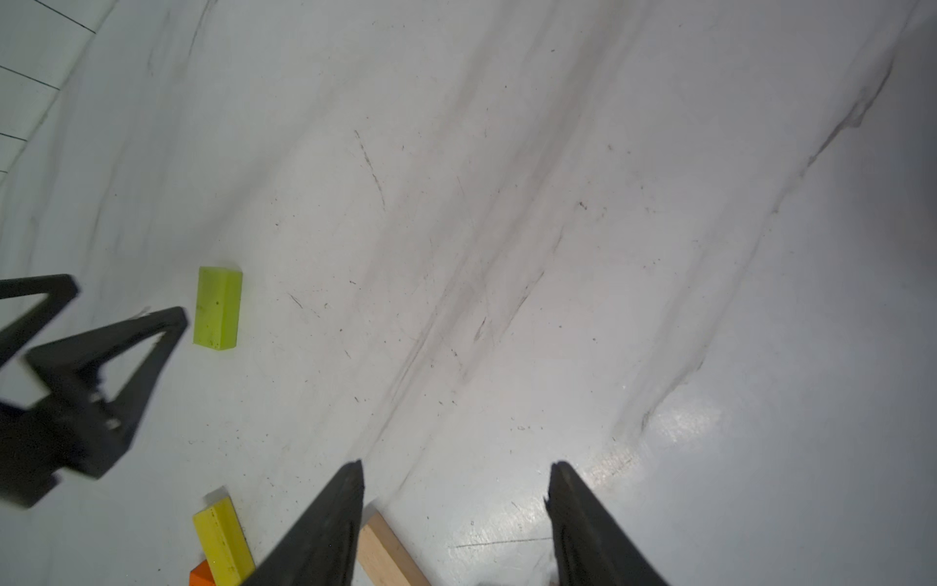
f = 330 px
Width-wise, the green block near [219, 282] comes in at 0.034 m.
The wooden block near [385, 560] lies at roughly 0.222 m from the camera.
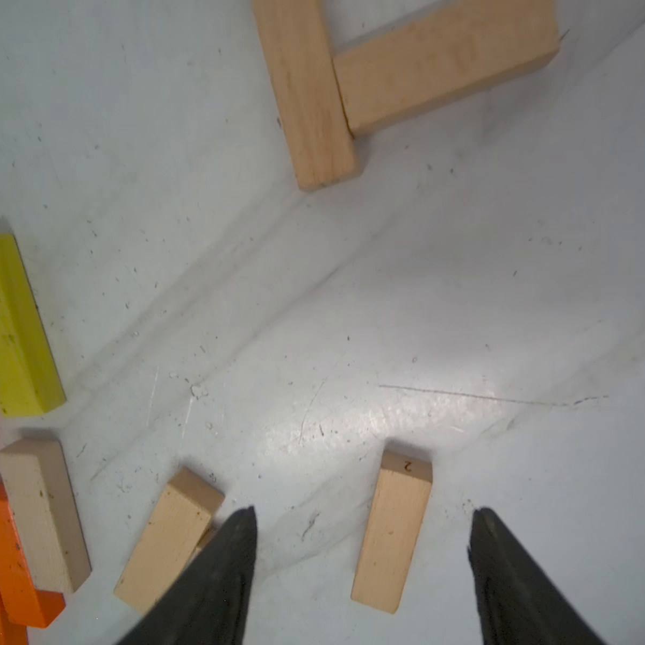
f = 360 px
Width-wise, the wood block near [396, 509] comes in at 0.024 m.
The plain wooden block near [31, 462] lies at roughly 0.200 m from the camera.
